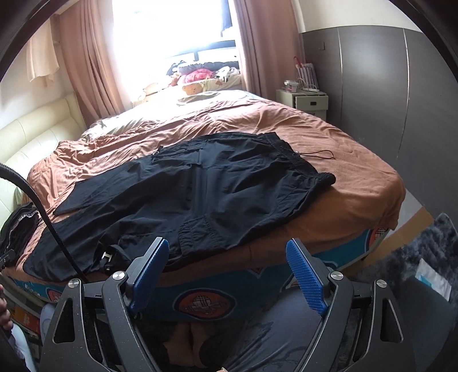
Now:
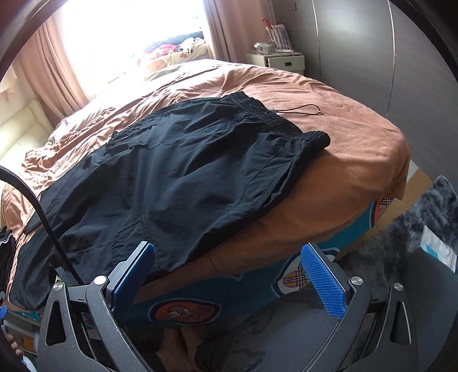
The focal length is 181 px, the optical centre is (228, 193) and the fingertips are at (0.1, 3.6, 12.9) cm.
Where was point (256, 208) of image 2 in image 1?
[284, 216]
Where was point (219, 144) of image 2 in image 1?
[259, 174]
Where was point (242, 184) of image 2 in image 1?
[275, 202]
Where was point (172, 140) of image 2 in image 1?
[221, 165]
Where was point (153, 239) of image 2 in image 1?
[214, 229]
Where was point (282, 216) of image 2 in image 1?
[298, 226]
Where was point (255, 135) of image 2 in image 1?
[284, 171]
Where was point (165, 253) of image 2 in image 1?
[223, 239]
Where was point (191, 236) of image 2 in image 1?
[240, 231]
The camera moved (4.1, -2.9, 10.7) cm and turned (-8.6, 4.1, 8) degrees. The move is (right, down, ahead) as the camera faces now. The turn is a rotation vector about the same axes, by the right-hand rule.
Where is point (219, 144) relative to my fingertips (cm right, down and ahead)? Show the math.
Match in image 1: (259, 174)
Lens distortion: small
Without the rotation = (259, 174) rotated by (8.6, -4.1, -8) degrees = (242, 143)
Disparity in x = 242 - 219 = 23 px
Pixels from centre = 242 - 228 = 14 px
Depth = (focal length * move right - pixels from centre * move ahead) / disparity = (181 * 4.1 - 14 * 10.7) / 23 = (742.1 - 149.8) / 23 = 592.3 / 23 = 25.8 cm
Right of the camera = (x - centre x) * depth / focal length = (219 - 228) * 25.8 / 181 = -1.3 cm
Down from the camera = (y - centre y) * depth / focal length = (144 - 193) * 25.8 / 181 = -7.0 cm
From the fingertips = (right, down, depth) - fingertips = (-1.3, -7.0, 25.8) - (0.1, 3.6, 12.9) = (-1.4, -10.6, 12.9) cm
Between the fingers? no
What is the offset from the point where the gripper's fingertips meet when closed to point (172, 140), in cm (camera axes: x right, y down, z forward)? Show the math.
Match in image 1: (221, 165)
Lens distortion: too large to triangulate
Estimated depth ≈ 31.0 cm
Right of the camera ≈ -10.3 cm
Down from the camera ≈ -9.7 cm
From the fingertips = (right, down, depth) - fingertips = (-10.3, -9.7, 31.0) - (0.1, 3.6, 12.9) = (-10.4, -13.3, 18.1) cm
Between the fingers? no
